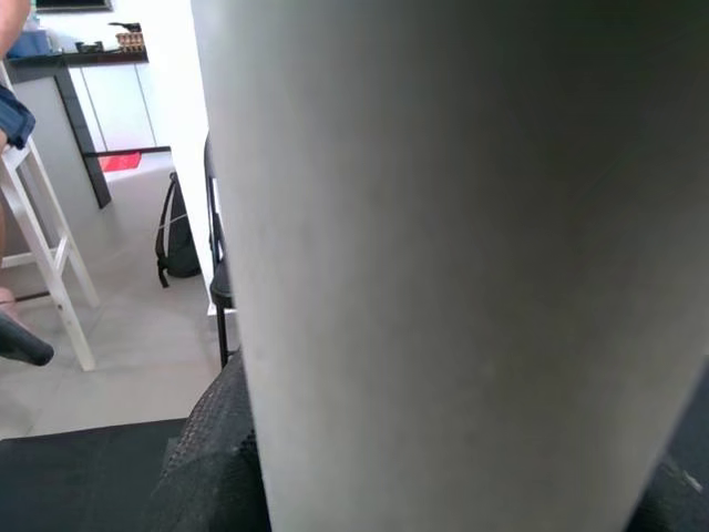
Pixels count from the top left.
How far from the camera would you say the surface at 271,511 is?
7 cm

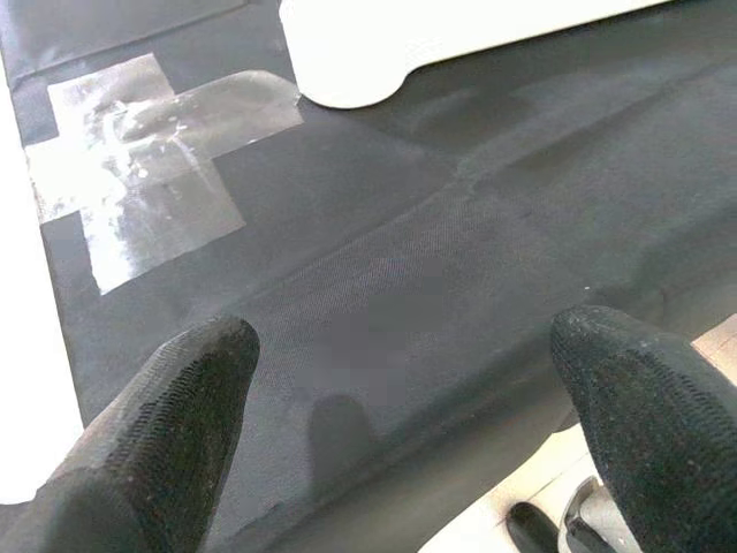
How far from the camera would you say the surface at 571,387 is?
9 cm

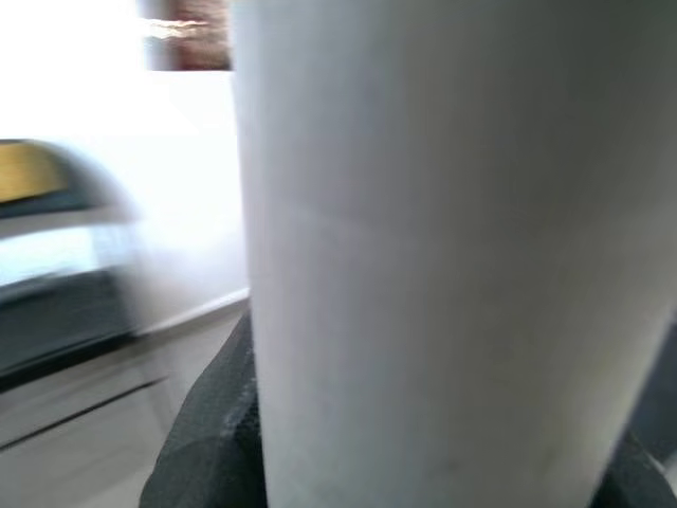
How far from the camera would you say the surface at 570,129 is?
4 cm

